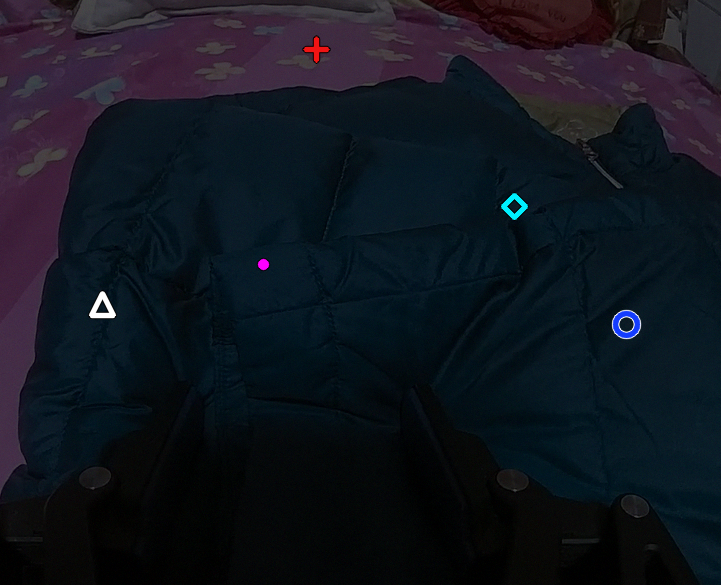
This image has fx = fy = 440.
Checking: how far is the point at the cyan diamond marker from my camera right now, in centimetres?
Its depth is about 15.6 centimeters.
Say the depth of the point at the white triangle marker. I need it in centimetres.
Its depth is about 10.3 centimeters.
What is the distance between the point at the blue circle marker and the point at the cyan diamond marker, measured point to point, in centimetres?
The distance is about 5.9 centimeters.
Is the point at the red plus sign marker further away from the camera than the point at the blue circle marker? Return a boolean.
True
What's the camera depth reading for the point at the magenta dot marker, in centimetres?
The depth is 11.5 centimeters.
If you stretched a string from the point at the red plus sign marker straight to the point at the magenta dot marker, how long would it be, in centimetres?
It's about 34.2 centimeters.
